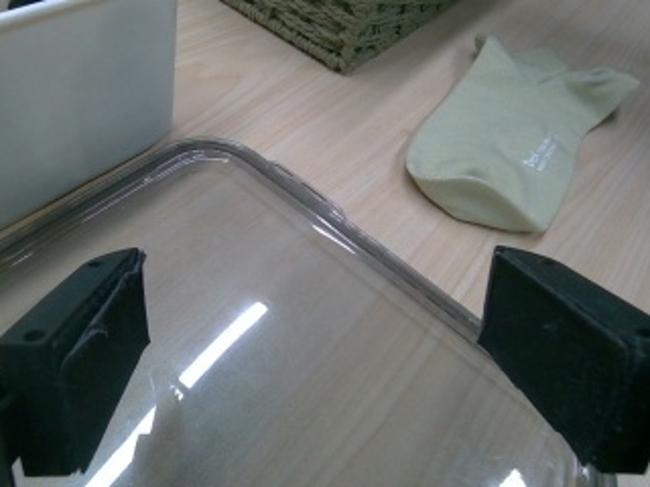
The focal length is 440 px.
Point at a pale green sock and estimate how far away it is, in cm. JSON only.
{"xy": [514, 136], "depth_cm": 24.0}
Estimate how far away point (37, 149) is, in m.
0.144
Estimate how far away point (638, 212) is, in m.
0.220
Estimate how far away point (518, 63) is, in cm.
28.3
